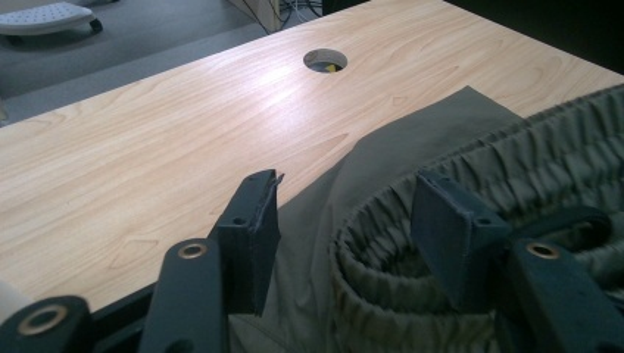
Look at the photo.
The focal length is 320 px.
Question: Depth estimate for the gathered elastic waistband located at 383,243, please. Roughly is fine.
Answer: 17 centimetres or so.

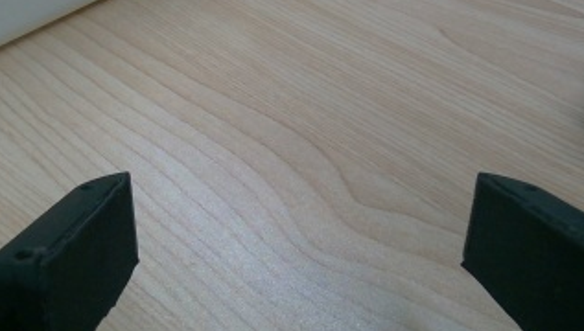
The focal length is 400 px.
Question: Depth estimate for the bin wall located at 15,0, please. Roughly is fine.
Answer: 20 centimetres or so.

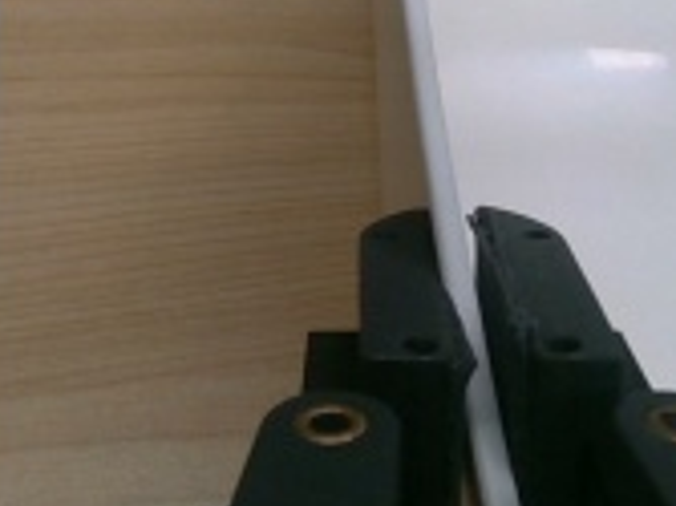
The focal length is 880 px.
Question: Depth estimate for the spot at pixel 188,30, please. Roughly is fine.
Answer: 24 centimetres or so.

